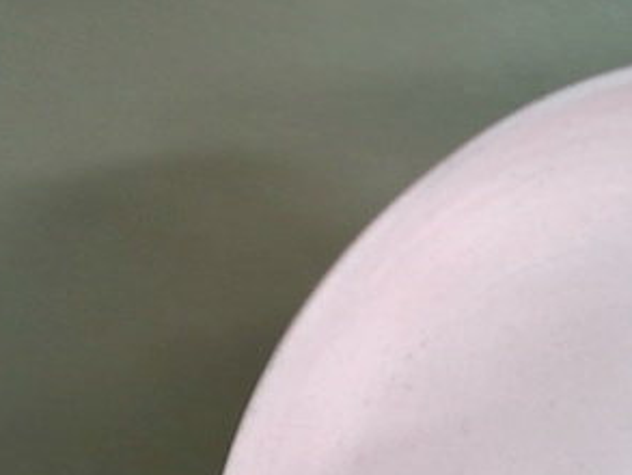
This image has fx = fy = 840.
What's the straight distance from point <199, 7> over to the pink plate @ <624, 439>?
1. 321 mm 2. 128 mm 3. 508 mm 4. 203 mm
4
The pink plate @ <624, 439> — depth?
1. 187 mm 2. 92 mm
1
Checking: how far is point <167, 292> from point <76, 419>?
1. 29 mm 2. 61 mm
2
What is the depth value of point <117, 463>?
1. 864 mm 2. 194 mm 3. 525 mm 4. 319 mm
4
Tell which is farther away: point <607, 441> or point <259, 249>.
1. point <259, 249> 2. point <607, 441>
1
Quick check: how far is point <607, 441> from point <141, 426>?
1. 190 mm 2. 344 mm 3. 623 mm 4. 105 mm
1
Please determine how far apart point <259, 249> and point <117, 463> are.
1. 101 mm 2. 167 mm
1
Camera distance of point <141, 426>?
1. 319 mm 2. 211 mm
1
